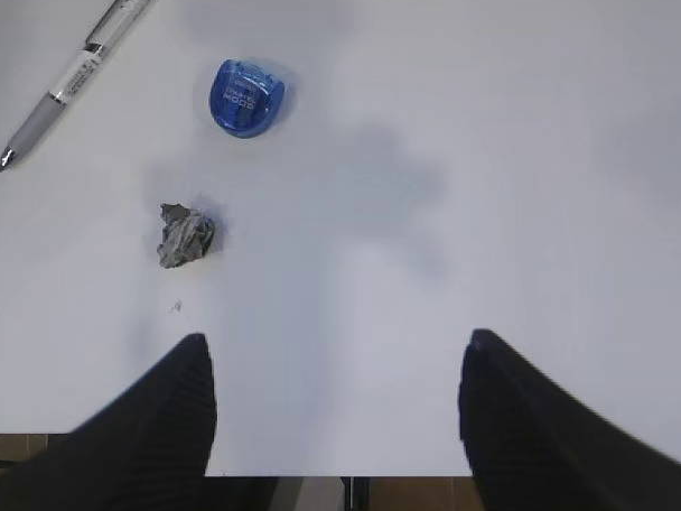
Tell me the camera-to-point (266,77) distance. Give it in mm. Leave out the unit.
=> 302
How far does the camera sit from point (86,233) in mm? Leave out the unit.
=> 324
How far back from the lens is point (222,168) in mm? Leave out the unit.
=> 319
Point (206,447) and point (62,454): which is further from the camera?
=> point (206,447)
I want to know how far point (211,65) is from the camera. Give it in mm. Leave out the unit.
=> 319
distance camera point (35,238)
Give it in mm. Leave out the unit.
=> 326
